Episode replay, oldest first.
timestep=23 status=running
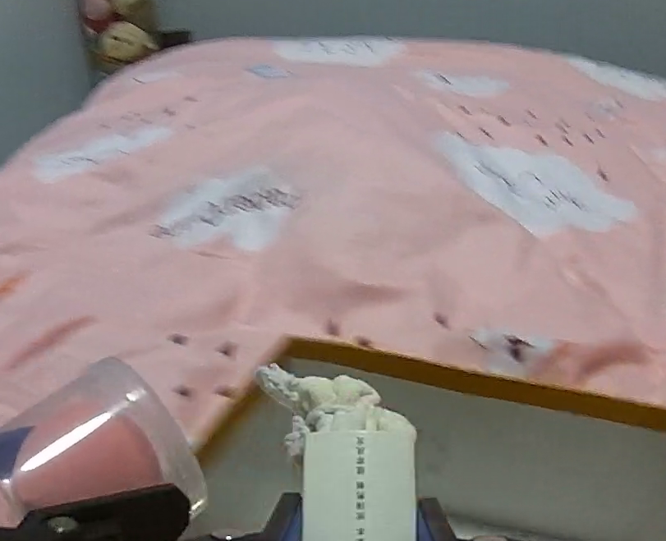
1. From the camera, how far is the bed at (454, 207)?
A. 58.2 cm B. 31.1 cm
A. 58.2 cm
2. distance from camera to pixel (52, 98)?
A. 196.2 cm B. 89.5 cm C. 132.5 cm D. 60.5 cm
A. 196.2 cm
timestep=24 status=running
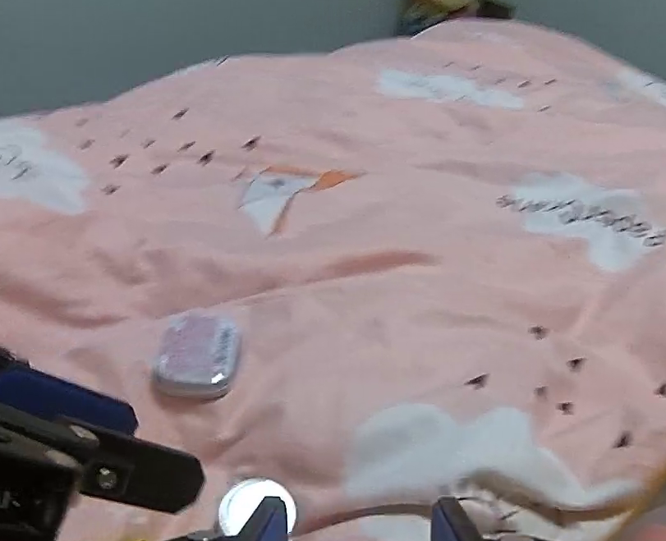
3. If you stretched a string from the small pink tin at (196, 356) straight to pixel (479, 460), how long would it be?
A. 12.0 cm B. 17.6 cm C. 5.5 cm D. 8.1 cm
B. 17.6 cm
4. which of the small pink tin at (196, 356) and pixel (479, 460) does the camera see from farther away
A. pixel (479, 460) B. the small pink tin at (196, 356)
B. the small pink tin at (196, 356)
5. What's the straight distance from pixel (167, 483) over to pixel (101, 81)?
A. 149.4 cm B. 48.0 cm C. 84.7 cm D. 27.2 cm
A. 149.4 cm
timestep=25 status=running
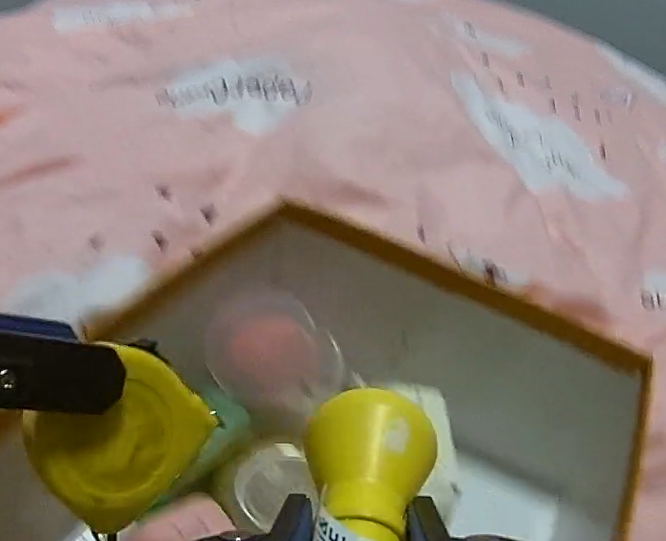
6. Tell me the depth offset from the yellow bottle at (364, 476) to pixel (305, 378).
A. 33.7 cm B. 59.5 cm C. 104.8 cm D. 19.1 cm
D. 19.1 cm
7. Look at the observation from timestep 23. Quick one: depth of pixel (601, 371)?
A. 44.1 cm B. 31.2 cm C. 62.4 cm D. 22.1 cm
A. 44.1 cm
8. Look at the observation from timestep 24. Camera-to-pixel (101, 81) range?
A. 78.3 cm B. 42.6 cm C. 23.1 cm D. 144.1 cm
D. 144.1 cm
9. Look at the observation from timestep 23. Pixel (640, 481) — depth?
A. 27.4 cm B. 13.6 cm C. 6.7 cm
A. 27.4 cm
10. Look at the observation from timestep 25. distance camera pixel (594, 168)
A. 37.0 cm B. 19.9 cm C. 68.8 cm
C. 68.8 cm
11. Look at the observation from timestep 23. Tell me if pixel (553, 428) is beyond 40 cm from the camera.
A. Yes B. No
B. No
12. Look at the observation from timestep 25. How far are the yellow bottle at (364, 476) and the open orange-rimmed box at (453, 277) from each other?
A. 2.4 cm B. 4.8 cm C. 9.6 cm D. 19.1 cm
D. 19.1 cm
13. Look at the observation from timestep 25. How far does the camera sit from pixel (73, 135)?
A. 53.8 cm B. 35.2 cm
A. 53.8 cm
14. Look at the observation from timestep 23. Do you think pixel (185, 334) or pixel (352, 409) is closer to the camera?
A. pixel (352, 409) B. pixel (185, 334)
A. pixel (352, 409)
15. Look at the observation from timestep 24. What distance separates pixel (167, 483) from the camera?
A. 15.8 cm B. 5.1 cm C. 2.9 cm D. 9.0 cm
A. 15.8 cm
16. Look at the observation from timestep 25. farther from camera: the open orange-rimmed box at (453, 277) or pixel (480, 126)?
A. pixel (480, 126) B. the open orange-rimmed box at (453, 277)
A. pixel (480, 126)
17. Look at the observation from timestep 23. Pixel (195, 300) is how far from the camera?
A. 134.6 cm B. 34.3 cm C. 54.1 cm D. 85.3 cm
C. 54.1 cm
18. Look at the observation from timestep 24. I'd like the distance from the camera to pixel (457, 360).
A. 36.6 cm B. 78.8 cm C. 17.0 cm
A. 36.6 cm
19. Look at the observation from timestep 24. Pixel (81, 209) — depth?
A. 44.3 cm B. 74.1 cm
A. 44.3 cm
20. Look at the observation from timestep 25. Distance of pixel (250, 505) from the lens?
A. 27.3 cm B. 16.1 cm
A. 27.3 cm
